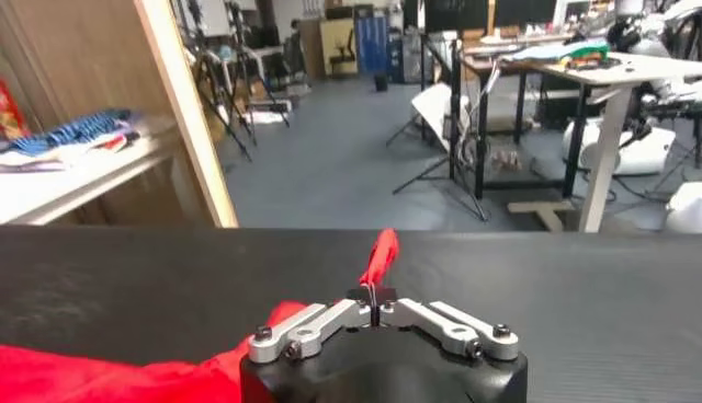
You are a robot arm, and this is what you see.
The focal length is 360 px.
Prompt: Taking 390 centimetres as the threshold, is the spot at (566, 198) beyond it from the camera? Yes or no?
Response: No

